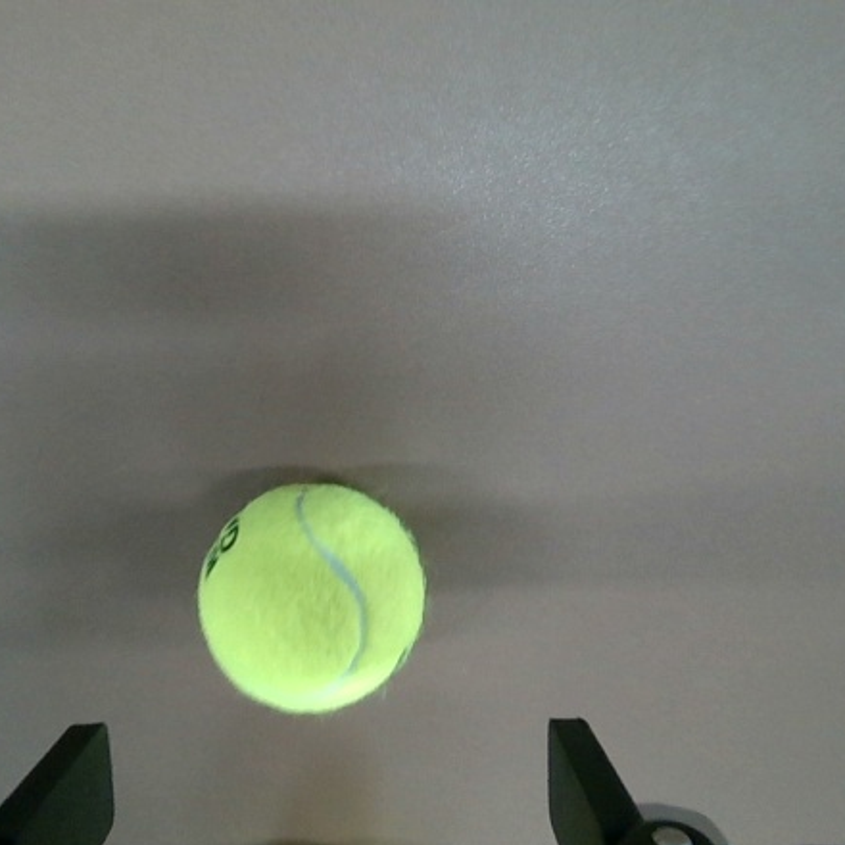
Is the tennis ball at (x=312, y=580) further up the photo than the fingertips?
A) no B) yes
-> B)
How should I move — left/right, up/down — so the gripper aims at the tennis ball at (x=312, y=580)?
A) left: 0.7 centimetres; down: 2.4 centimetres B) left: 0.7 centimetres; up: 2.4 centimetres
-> B)
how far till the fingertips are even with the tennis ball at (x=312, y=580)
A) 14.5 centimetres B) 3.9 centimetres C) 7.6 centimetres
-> B)
